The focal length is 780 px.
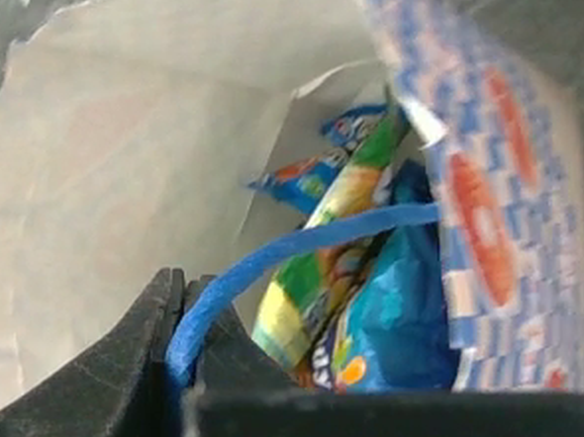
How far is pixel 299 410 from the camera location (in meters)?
0.04

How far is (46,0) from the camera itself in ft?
2.19

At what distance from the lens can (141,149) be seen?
393 mm

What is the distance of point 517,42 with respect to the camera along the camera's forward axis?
0.50 metres

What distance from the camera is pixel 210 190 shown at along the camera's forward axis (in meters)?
0.43

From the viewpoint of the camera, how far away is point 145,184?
0.40 meters

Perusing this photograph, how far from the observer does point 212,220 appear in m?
0.44

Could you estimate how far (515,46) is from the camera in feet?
1.64

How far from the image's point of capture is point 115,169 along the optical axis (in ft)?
1.28
